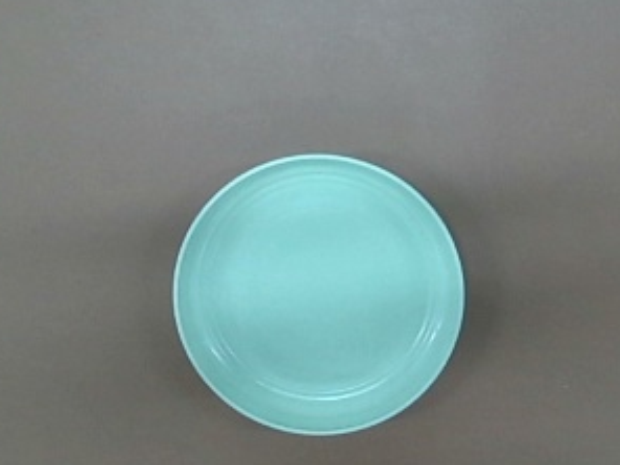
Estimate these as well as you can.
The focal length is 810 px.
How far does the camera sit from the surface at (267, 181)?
21.8 inches.

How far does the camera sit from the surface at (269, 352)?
22.9 inches.

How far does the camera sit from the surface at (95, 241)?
22.9 inches.

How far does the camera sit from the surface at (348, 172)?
21.6 inches.

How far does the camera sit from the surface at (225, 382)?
22.6 inches.

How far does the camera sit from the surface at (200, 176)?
22.4 inches.

